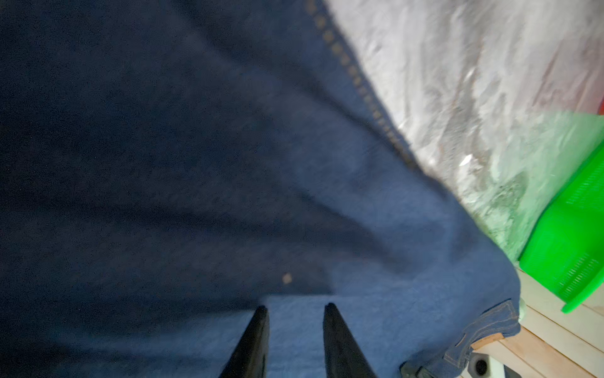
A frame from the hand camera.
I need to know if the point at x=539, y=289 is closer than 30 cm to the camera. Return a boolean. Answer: False
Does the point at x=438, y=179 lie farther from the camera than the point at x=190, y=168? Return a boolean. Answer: True
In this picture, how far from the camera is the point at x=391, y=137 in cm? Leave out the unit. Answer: 10.3
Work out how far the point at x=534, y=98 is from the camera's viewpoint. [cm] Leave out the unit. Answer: 16.7
